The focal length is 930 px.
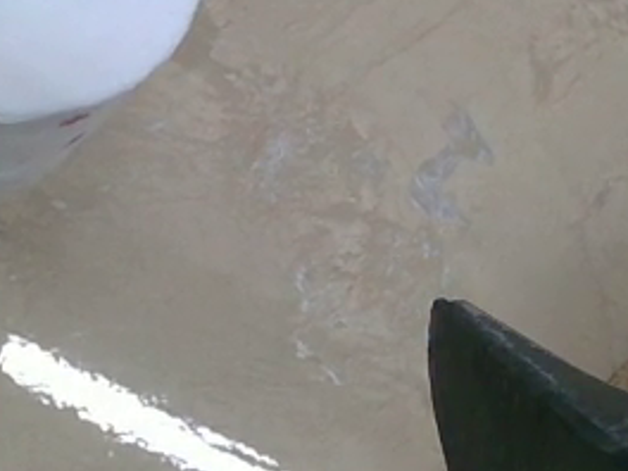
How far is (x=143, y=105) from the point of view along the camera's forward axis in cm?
37.0

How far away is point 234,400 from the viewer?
14.49 inches

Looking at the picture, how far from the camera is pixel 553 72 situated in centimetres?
47.7

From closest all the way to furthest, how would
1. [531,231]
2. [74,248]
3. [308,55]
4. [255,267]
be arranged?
[74,248] → [255,267] → [308,55] → [531,231]

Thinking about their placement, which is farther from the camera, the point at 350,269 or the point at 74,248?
the point at 350,269

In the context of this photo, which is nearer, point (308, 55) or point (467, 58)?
point (308, 55)

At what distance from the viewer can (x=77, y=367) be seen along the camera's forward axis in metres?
0.341

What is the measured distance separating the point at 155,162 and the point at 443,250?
139 mm

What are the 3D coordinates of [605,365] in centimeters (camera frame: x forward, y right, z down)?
(45.9, 13.5, 6.0)

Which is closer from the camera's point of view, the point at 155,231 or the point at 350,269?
the point at 155,231

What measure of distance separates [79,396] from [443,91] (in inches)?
8.67

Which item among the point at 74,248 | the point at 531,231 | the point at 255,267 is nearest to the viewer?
the point at 74,248

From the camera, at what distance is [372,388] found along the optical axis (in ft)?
1.304

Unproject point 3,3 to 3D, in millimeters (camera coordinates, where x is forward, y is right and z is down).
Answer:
(233, -82, -61)

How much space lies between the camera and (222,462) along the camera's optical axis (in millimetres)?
362

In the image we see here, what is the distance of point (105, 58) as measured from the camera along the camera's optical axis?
244mm

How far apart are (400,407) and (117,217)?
0.473ft

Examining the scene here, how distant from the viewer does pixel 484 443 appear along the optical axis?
0.125 metres

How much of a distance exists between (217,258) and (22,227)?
0.260 ft

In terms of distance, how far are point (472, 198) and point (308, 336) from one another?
108 millimetres

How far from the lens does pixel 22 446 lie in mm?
327

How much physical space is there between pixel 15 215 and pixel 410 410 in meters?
0.184

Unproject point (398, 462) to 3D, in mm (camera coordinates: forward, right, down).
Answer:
(398, 34, 93)
